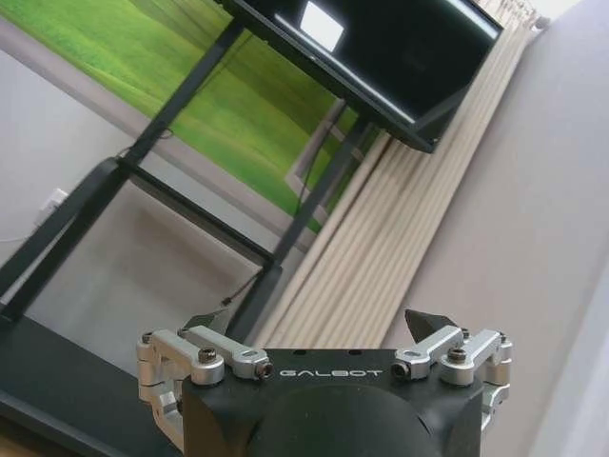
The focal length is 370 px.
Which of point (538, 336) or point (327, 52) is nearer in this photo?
point (538, 336)

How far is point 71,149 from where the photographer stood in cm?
113.7

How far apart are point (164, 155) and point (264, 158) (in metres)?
0.330

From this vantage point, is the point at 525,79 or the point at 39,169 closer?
the point at 39,169

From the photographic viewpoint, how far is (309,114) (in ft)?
4.466

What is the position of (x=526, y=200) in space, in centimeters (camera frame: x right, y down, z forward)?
(65.9, -9.1, 107.7)

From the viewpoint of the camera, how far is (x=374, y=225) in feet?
4.096

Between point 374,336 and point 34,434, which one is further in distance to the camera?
point 374,336

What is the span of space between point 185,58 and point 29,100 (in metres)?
0.487

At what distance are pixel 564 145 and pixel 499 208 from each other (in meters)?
0.249

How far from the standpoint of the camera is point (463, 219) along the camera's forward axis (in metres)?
1.274

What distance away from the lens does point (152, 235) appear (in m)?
1.185

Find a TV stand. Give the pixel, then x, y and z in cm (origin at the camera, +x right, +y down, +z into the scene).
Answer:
[173,198], at (-31.6, -8.3, 93.0)

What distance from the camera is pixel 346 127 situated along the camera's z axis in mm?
1397

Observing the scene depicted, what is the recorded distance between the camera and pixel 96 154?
1.154 meters

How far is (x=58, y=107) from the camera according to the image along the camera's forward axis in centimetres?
113.5

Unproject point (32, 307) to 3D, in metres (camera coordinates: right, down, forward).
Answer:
(-0.782, 0.224, 1.080)

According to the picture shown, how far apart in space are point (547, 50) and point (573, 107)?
473 mm
